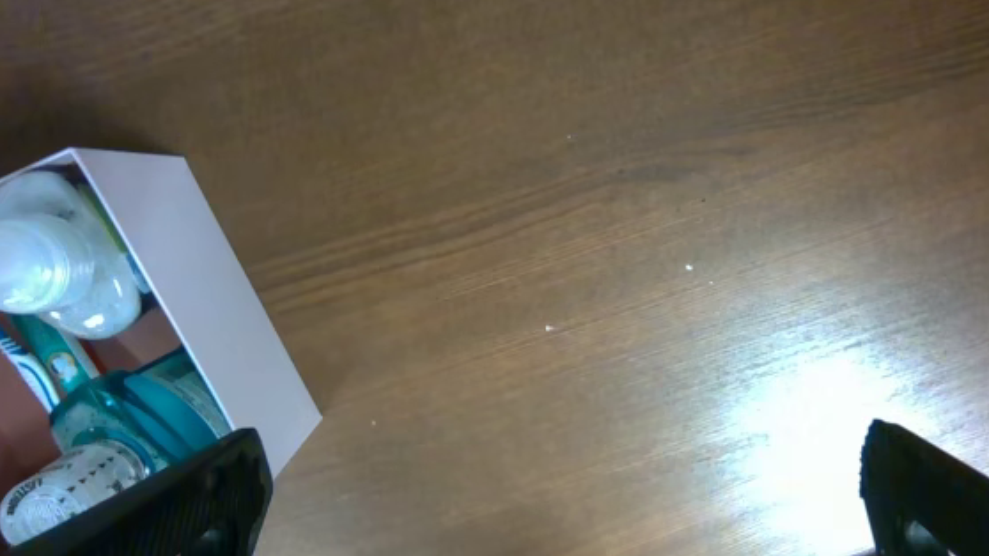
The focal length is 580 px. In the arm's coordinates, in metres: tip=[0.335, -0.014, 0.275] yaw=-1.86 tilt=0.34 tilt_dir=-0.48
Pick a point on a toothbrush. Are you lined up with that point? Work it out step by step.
Toothbrush: at (36, 376)
Spot straight below the gripper: (517, 261)
Error right in the image ≈ -0.293 m
Error up in the image ≈ -0.067 m
Image right, in the arm's axes = (cos(yaw), sin(yaw)) = (cos(-1.86), sin(-1.86)) = (-0.285, -0.958)
Image up, in the arm's axes = (-sin(yaw), cos(yaw)) = (0.958, -0.285)
Move = error right · image right + error up · image up = -0.293 · (-0.285, -0.958) + (-0.067) · (0.958, -0.285) = (0.019, 0.300) m
New position = tip + move = (0.335, -0.014) + (0.019, 0.300) = (0.354, 0.286) m
Distance to move = √(0.019² + 0.300²) = 0.301 m
Lined up (within 0.02 m)? 0.301 ≥ 0.02, so no
